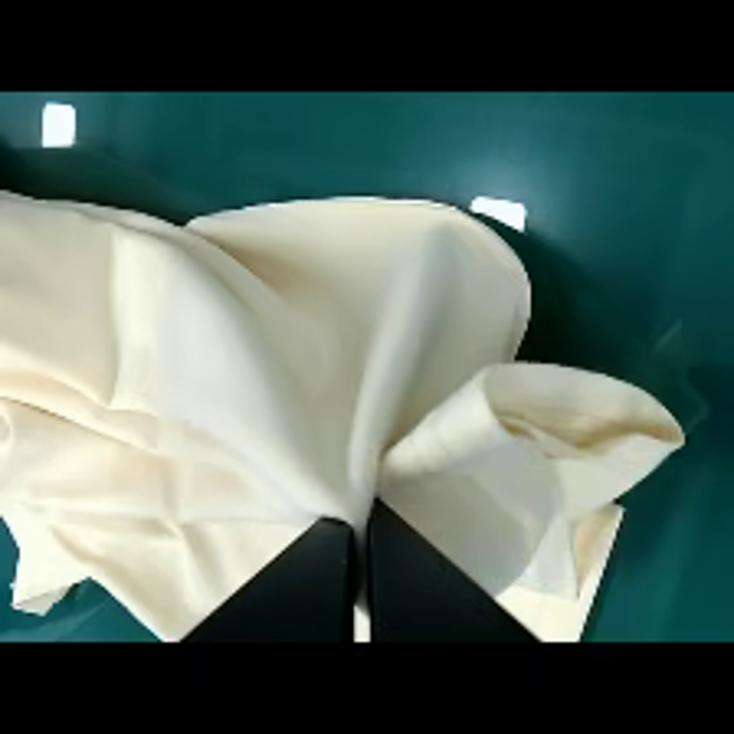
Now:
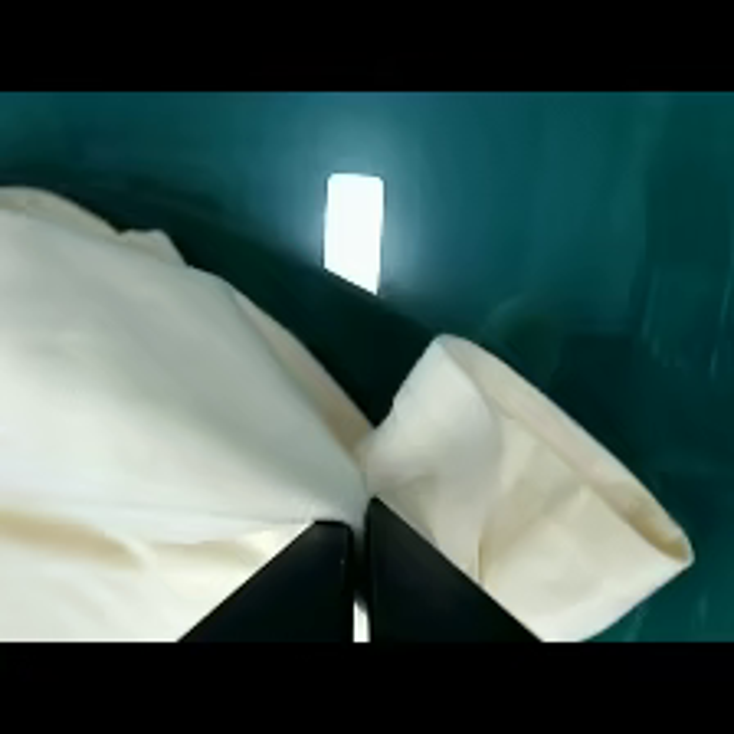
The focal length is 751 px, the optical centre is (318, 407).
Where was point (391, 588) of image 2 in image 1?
on the gripper
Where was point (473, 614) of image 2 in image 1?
on the gripper
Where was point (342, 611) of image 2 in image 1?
on the gripper
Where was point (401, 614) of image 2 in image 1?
on the gripper
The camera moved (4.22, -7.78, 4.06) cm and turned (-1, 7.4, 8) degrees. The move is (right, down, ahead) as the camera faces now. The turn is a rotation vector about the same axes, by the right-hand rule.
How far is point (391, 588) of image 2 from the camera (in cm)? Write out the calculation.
Same point in image 1: it moves with the camera, so can't triangulate
Depth: about 12.5 cm
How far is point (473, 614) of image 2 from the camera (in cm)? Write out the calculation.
Same point in image 1: it moves with the camera, so can't triangulate
Depth: about 11.3 cm
